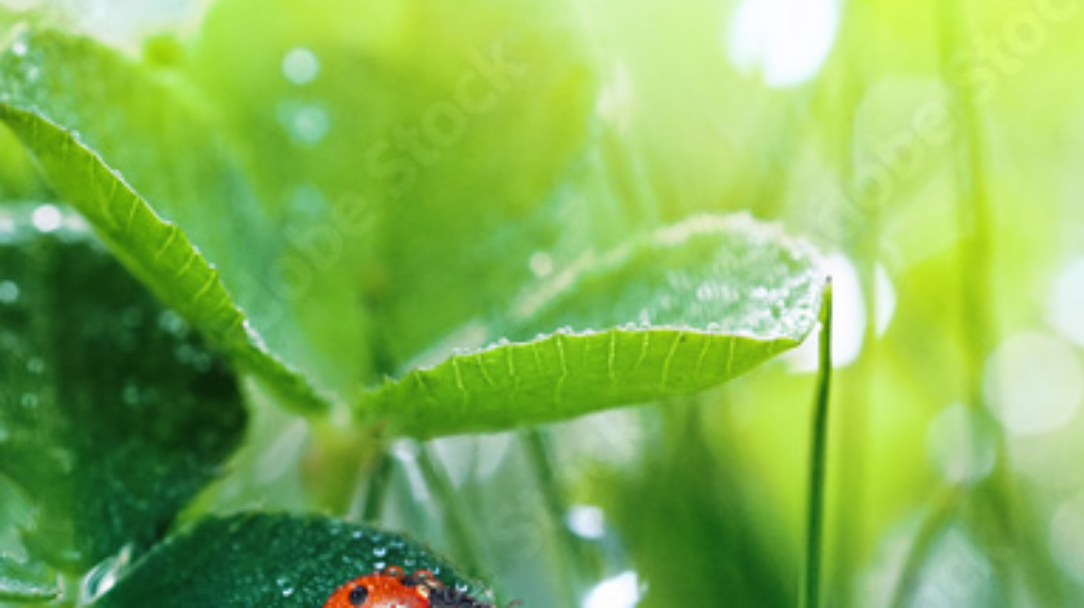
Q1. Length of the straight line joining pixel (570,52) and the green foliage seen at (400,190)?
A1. roughly 8 millimeters

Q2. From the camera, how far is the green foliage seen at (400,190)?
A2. About 95 millimeters from the camera.

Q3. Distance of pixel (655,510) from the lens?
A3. The camera is 105 millimeters from pixel (655,510).

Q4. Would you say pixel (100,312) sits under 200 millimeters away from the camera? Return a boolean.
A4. true

